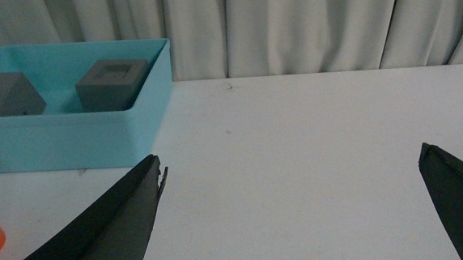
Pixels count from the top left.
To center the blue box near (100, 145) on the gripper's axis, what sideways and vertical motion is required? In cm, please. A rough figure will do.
21 left, then 21 down
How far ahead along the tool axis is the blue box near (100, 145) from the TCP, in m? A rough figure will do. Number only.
0.25
